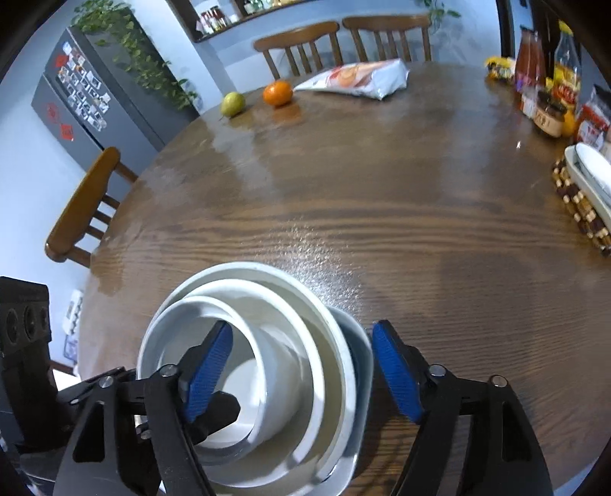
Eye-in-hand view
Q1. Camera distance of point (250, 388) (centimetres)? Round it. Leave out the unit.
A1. 13

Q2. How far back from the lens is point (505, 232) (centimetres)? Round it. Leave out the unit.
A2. 15

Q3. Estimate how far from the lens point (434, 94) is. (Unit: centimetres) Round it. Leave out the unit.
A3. 29

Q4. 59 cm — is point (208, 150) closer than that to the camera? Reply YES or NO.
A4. YES

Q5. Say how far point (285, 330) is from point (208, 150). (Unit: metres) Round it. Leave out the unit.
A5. 0.43

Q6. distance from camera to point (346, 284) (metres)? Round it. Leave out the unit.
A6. 0.18

